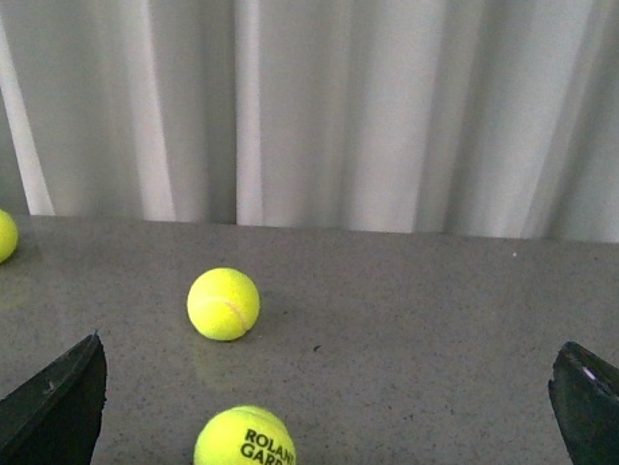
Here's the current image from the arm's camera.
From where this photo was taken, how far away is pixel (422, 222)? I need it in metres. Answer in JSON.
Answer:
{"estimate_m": 0.735}
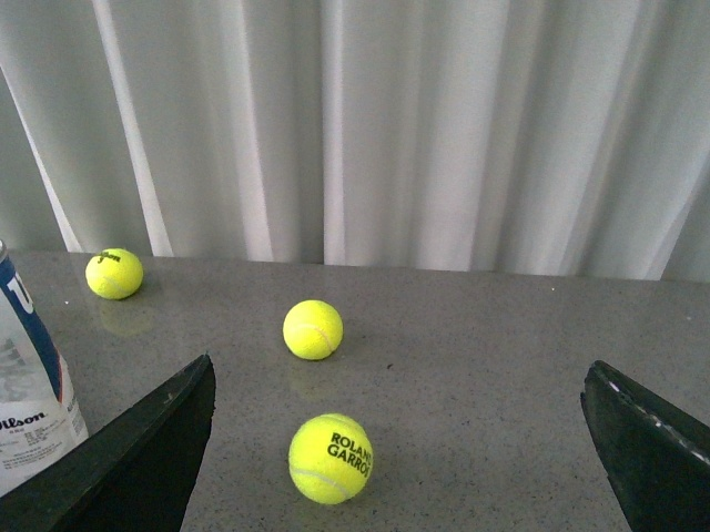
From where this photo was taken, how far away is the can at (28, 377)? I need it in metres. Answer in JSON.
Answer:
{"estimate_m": 0.287}
